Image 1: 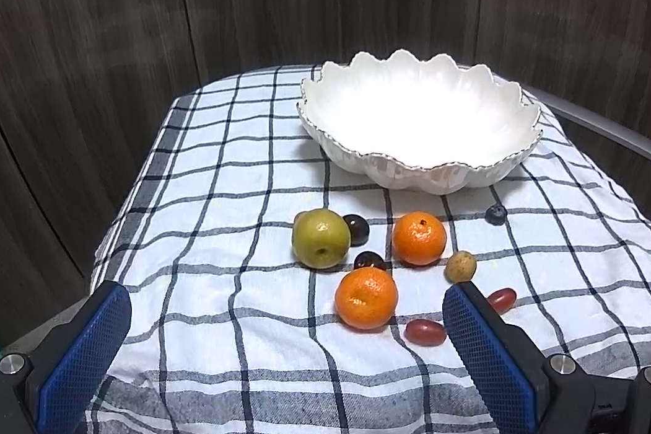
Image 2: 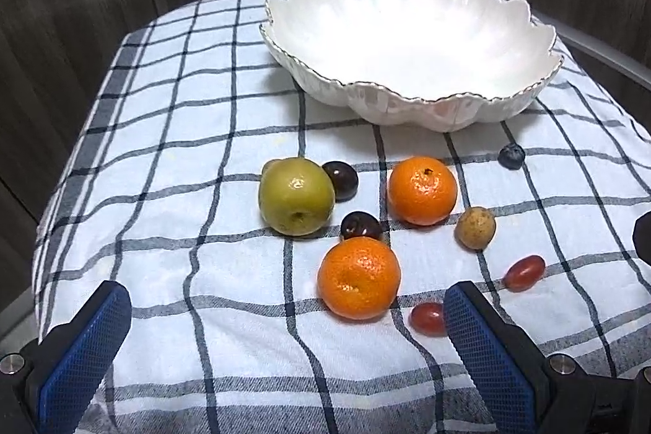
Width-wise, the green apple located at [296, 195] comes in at 1.8 inches.
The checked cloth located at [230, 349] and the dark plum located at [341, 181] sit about 5.1 inches from each other.
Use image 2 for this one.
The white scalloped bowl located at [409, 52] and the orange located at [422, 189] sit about 8.5 inches from each other.
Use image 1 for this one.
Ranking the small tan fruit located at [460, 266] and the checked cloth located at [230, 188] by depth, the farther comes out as the checked cloth.
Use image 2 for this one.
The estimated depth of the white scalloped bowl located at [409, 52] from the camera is 14.9 inches.
